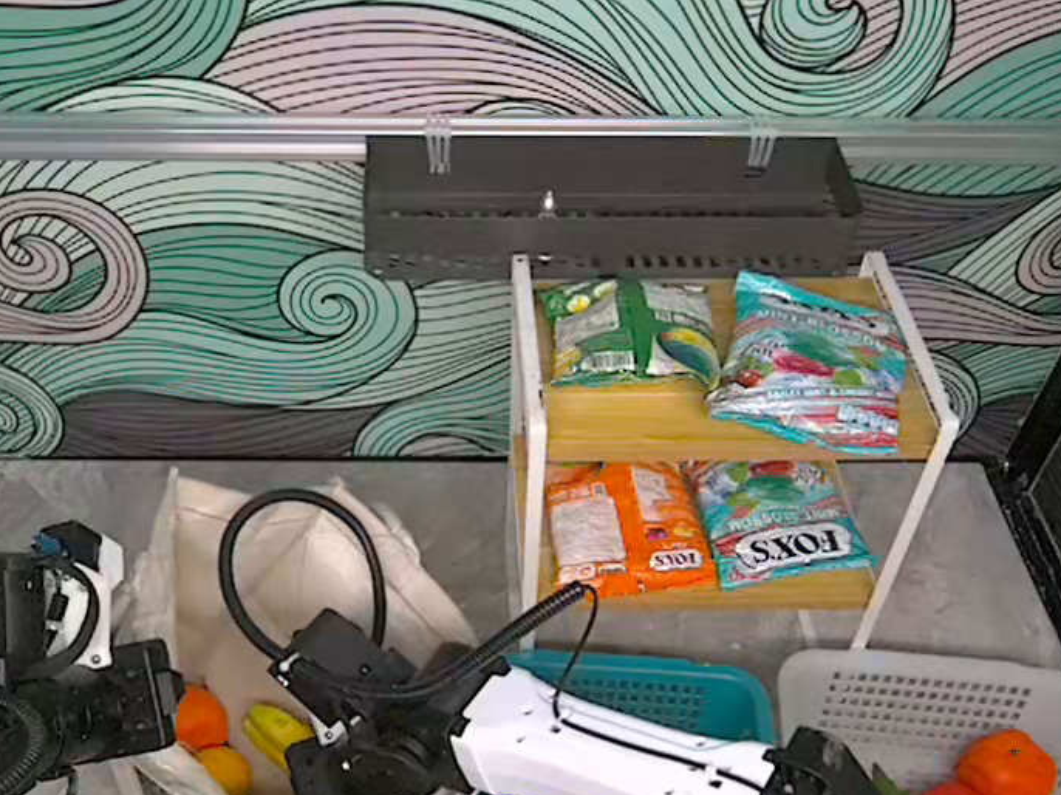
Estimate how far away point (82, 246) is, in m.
1.073
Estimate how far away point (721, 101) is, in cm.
96.2
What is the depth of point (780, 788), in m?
0.565
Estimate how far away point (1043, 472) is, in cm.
125.1
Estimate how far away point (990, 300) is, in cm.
112.5
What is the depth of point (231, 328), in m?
1.149
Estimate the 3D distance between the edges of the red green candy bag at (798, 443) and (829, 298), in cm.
13.5
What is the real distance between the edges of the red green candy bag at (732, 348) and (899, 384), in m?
0.117
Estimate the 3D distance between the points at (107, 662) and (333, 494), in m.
0.259
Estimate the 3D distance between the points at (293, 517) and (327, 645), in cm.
17.5
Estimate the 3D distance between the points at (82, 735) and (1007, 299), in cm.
97.8
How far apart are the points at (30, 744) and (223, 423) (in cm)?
74.0
